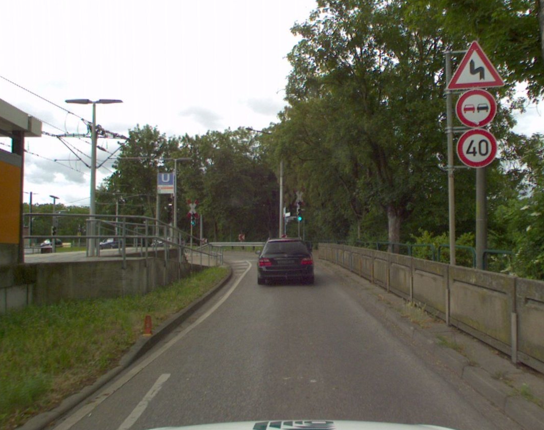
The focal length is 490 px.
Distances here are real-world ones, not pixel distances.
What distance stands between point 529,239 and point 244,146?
47.6 metres

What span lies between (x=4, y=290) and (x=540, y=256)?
933 cm

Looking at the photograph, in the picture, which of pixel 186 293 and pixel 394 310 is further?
pixel 186 293

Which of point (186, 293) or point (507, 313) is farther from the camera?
point (186, 293)

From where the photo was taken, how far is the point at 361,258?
15.6 metres

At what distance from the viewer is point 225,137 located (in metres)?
53.3

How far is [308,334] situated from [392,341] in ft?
4.22

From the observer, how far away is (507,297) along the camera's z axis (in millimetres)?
5254

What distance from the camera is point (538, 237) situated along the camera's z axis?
351 inches

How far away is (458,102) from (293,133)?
23.1m

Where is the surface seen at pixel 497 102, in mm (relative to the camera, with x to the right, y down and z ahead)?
(3183, -1550, 6904)

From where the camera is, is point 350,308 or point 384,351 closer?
point 384,351

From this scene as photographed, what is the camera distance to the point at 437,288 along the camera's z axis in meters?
7.67

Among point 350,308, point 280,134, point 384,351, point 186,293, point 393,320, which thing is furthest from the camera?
point 280,134

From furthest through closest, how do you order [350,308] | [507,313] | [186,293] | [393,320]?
1. [186,293]
2. [350,308]
3. [393,320]
4. [507,313]

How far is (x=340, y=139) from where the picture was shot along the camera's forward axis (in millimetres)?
22425

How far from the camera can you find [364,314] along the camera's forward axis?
29.5 feet

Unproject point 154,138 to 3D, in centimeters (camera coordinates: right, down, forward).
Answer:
(-1630, -1036, 6959)

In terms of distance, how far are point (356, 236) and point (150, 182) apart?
4236 cm

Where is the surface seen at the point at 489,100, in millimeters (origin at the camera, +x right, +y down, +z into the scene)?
(3320, -1709, 7450)

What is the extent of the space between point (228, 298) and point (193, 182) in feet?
129

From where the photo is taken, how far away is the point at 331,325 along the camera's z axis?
8281 millimetres

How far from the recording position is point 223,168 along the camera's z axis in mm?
48274
